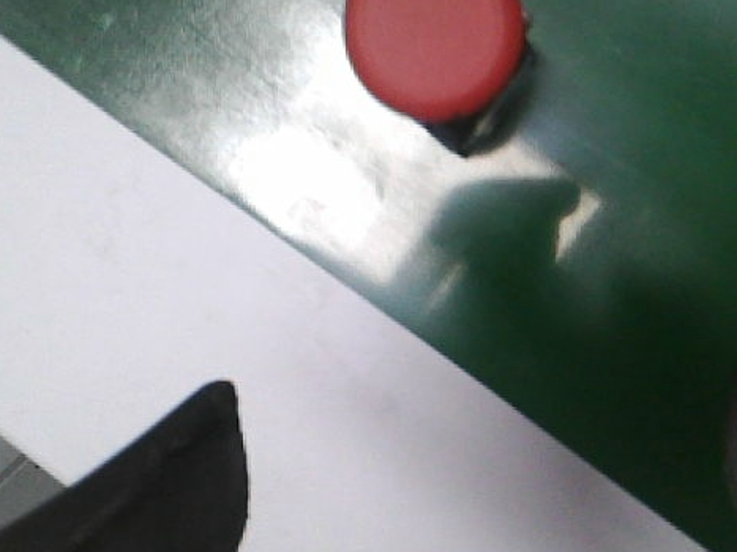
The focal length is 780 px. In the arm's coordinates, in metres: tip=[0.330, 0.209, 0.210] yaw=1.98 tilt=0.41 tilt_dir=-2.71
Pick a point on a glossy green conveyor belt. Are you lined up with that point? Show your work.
Glossy green conveyor belt: pixel (726, 183)
Going straight down, the gripper lands at: (499, 345)
Gap right in the picture ≈ 0.068 m
Gap up in the picture ≈ 0.047 m
Picture right, in the arm's axes = (cos(yaw), sin(yaw)) = (cos(1.98), sin(1.98)) = (-0.398, 0.917)
Picture up, in the arm's axes = (-sin(yaw), cos(yaw)) = (-0.917, -0.398)
Move = gap right × picture right + gap up × picture up = 0.068 × (-0.398, 0.917) + 0.047 × (-0.917, -0.398) = (-0.070, 0.044) m
Goal = tip + move = (0.330, 0.209) + (-0.070, 0.044) = (0.260, 0.253) m
Length of the move = √((-0.070)² + 0.044²) = 0.083 m
Lined up (within 0.02 m)? 0.083 ≥ 0.02, so no
